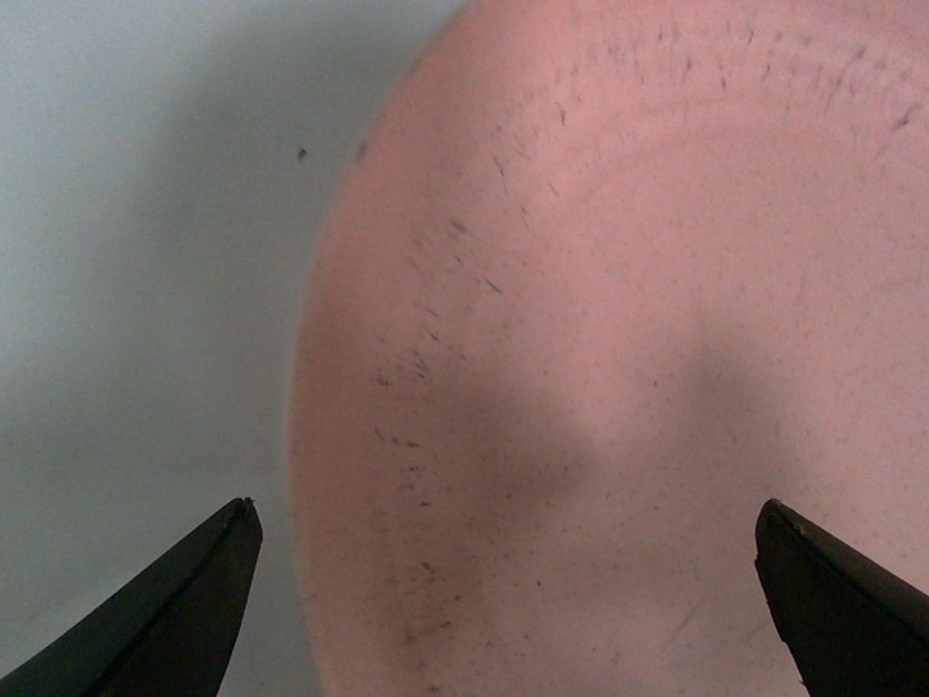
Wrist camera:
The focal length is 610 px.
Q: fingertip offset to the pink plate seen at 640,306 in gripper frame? 3.5 cm right / 1.6 cm up / 4.4 cm forward
